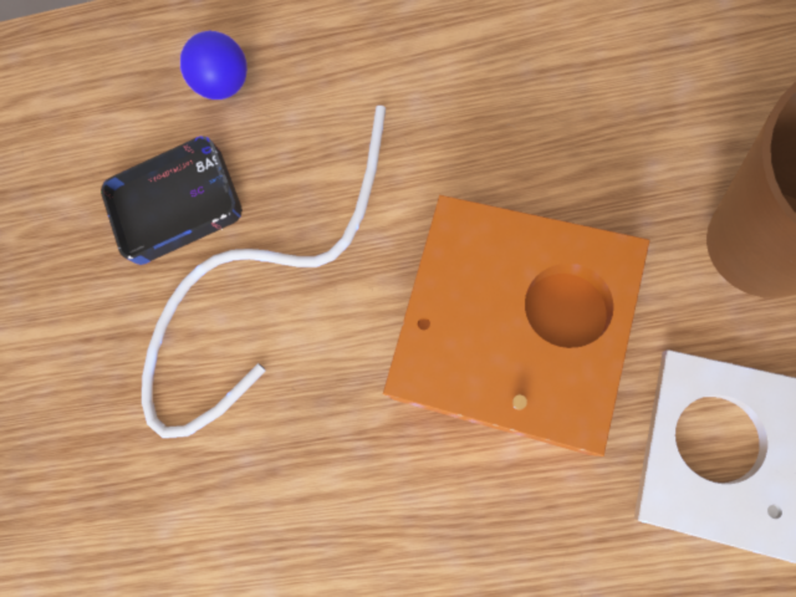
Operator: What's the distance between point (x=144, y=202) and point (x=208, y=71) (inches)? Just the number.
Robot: 3.5
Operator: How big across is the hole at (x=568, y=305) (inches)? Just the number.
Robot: 1.6
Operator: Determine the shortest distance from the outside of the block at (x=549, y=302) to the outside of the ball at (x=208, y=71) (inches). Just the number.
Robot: 6.0
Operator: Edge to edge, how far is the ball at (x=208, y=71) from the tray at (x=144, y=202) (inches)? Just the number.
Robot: 1.0
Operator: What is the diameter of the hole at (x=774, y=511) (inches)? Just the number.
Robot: 0.3
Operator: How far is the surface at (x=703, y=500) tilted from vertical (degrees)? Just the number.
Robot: 90
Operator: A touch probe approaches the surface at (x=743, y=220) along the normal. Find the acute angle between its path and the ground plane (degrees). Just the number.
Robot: 7
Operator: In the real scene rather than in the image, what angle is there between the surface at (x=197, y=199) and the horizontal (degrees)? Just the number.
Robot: 0
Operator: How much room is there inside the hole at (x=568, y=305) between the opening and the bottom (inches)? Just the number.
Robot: 0.7
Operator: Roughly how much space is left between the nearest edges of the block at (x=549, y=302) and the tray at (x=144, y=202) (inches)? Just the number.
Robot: 4.8
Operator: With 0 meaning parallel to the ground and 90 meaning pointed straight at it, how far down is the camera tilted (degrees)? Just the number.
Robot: 75
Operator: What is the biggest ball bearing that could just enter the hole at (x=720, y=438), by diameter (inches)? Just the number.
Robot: 1.7
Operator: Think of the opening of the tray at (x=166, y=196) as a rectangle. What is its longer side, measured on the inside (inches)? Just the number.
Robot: 2.9
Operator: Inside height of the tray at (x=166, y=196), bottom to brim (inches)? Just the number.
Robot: 0.4
